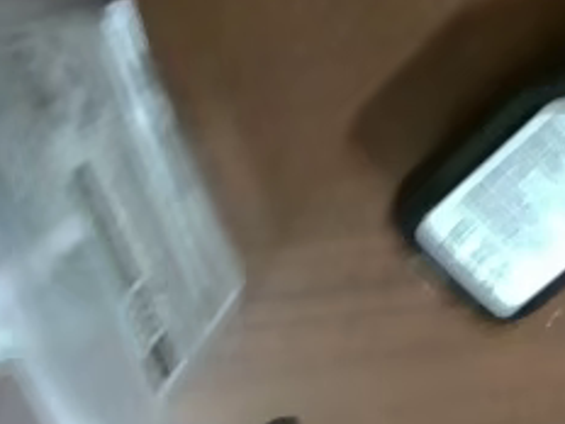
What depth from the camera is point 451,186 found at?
0.647ft

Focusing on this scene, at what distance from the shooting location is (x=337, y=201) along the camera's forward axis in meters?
0.25

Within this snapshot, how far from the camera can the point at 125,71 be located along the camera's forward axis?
0.753 feet

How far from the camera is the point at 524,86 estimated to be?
0.21 meters

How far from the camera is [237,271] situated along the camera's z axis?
0.852ft

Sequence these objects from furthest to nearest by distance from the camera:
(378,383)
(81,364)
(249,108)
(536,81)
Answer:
1. (378,383)
2. (249,108)
3. (536,81)
4. (81,364)

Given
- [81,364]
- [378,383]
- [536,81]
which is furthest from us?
[378,383]

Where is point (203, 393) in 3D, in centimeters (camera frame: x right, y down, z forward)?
(-2.5, 6.3, 29.2)

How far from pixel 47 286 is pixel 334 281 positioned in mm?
101

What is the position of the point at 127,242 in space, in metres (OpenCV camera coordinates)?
(-0.036, 0.007, 0.209)

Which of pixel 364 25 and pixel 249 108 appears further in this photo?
pixel 249 108

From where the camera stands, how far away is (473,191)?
19.4cm

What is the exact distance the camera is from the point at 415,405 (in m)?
0.27

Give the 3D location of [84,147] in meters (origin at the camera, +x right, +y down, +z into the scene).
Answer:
(-0.045, -0.016, 0.202)

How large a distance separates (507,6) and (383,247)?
8.4cm

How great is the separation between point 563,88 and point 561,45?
3.1 centimetres

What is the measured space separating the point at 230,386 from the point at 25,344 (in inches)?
4.85

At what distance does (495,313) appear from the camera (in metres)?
0.21

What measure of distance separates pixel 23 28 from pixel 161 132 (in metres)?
0.05

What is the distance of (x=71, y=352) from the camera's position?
0.18 m

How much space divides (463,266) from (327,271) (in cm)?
6.3

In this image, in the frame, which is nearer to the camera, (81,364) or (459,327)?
(81,364)

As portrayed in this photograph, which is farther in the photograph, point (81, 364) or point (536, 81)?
point (536, 81)
